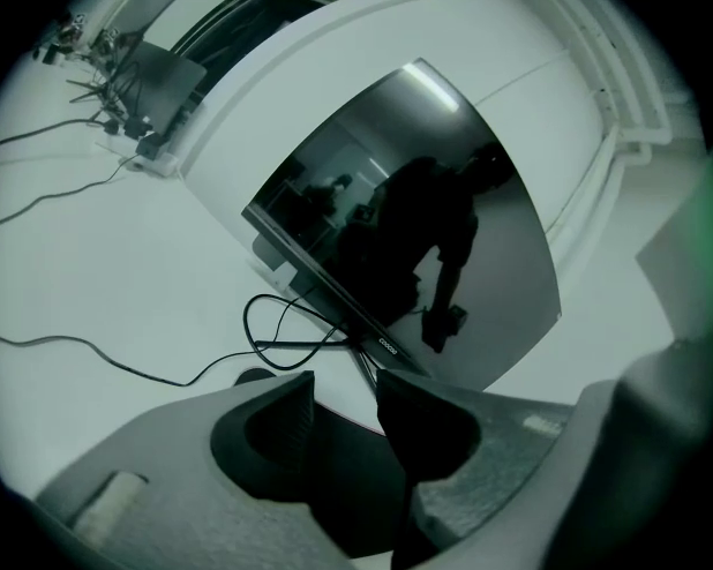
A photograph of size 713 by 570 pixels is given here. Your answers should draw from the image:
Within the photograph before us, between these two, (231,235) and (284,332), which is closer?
(284,332)

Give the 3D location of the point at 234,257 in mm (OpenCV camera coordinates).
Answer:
(-241, -54, 302)

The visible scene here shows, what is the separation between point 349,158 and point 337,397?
1.174 ft

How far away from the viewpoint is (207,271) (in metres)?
0.23

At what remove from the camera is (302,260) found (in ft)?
0.79

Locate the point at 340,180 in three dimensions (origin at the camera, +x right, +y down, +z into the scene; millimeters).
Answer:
(-20, -136, 207)

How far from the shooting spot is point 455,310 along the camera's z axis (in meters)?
0.27

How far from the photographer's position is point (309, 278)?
0.25 m

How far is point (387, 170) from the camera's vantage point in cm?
20.3

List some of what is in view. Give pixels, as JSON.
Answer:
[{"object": "dark mat", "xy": [349, 479]}]

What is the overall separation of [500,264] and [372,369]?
349 mm

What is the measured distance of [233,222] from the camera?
358 millimetres

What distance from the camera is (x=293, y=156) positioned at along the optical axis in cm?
19.4

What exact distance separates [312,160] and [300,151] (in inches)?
0.84

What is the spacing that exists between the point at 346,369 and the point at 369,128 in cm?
40.8

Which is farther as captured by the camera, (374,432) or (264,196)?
(374,432)

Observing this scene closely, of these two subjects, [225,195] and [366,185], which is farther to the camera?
[225,195]

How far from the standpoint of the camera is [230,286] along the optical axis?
0.811ft
